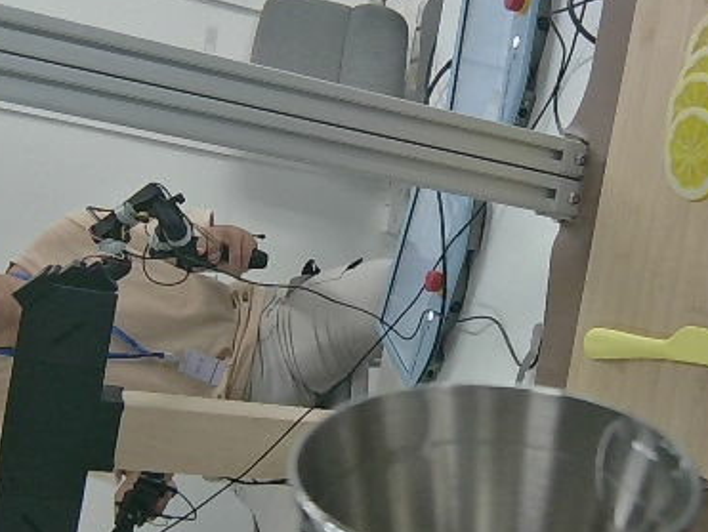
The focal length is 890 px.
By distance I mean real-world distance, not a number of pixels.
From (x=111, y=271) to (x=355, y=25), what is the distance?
147.5cm

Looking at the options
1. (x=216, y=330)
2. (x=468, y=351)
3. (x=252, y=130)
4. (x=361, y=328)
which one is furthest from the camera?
(x=216, y=330)

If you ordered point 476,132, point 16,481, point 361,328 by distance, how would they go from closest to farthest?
1. point 476,132
2. point 16,481
3. point 361,328

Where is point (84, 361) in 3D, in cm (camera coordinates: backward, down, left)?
(-123.7, 13.1, 36.7)

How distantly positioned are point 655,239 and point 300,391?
1.191 m

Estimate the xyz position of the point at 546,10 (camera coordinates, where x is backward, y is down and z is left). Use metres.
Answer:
(-1.057, -0.308, -0.232)

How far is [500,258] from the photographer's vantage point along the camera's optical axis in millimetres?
1093

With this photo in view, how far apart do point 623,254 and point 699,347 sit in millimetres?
114

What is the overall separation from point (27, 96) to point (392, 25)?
6.667 feet

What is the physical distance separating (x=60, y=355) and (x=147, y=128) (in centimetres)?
68.8

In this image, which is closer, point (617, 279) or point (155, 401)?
point (617, 279)

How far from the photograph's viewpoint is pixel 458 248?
114.9 cm

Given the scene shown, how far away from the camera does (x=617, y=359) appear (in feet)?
1.998

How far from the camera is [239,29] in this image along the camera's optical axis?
102.57 inches

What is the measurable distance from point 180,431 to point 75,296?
0.794 ft

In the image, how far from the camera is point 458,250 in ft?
3.770

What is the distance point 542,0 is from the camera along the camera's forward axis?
105.4cm

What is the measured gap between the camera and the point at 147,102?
62.3 cm

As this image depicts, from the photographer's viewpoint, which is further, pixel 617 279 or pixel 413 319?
pixel 413 319

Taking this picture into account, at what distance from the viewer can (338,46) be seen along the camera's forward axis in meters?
2.536

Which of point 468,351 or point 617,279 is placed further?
point 468,351

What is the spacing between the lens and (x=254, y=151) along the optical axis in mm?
648

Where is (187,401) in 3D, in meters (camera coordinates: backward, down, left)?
(-1.334, 0.201, 0.246)
